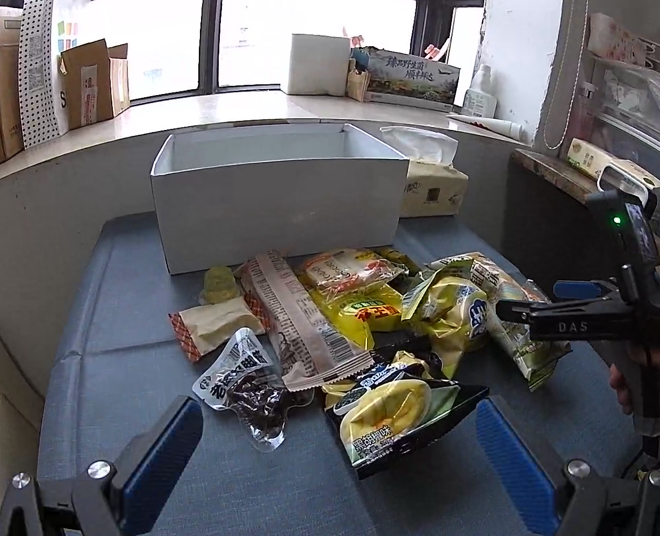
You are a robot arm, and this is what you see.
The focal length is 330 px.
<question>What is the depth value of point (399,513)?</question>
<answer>Approximately 16.8 cm</answer>
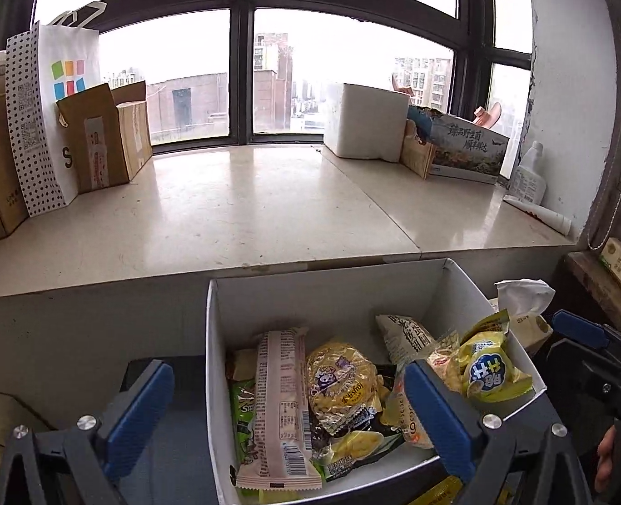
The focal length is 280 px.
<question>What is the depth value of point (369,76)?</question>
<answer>Approximately 71.1 cm</answer>
